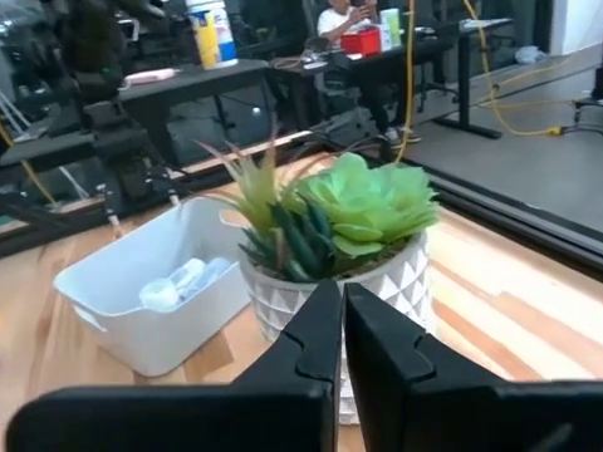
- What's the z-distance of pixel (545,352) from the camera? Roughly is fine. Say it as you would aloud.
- Three hundred eighteen millimetres
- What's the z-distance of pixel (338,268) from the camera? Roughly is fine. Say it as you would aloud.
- Two hundred forty-three millimetres
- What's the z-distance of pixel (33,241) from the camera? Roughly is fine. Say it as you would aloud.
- Seven hundred four millimetres
